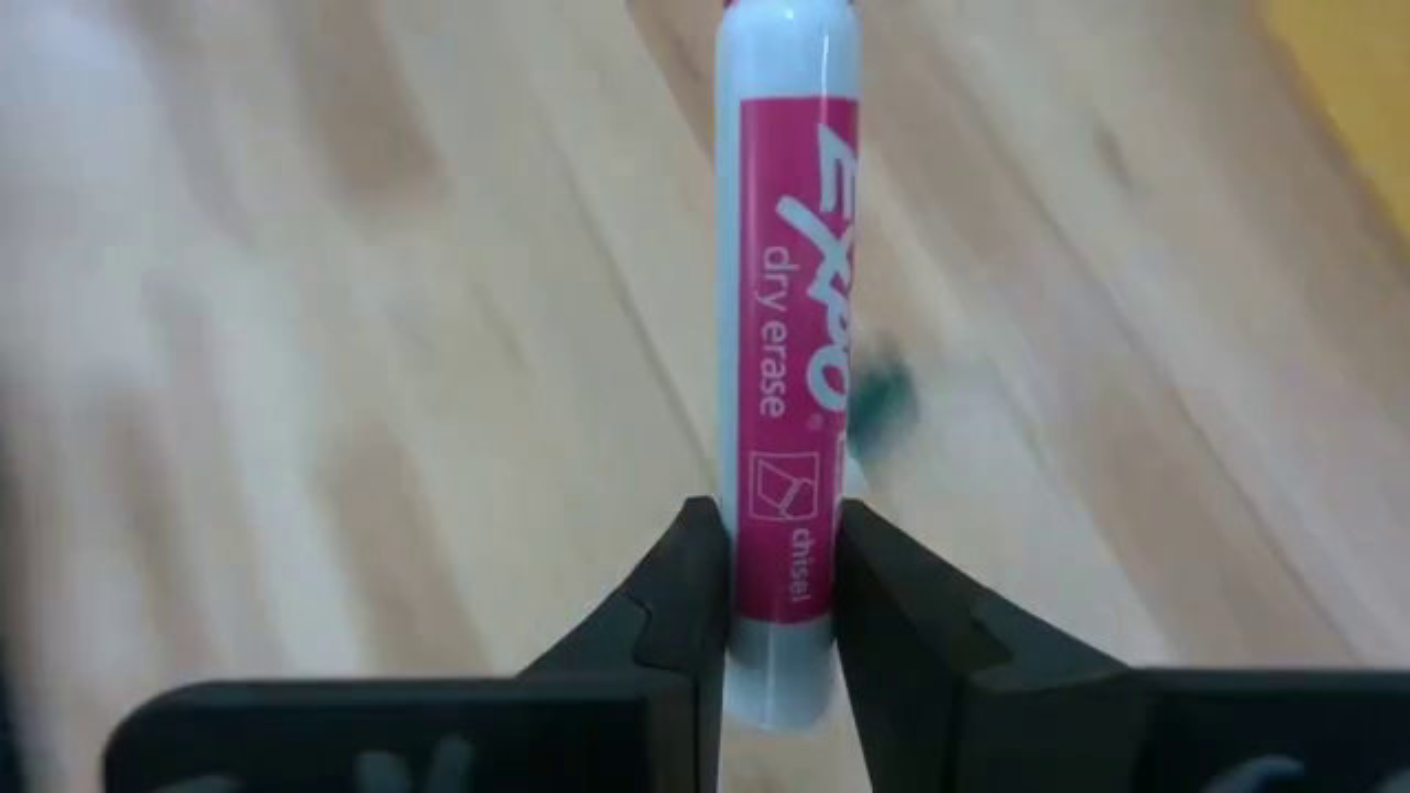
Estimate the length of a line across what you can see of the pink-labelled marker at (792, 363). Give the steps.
Physical span ≈ 1.5 cm
Endpoints: (718, 362), (848, 365)
Apparent span = √((848 - 718)² + (365 - 362)²) = 130 px
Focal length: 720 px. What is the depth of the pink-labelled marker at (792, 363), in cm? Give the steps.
Depth = focal length · physical span / apparent span = 720 · 1.5 / 130 = 8.3 cm
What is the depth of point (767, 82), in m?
0.077
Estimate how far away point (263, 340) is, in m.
0.259
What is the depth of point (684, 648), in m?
0.063
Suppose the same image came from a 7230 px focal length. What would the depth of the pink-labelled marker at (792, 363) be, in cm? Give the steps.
Depth = focal length · physical span / apparent span = 7230 · 1.5 / 130 = 83.4 cm
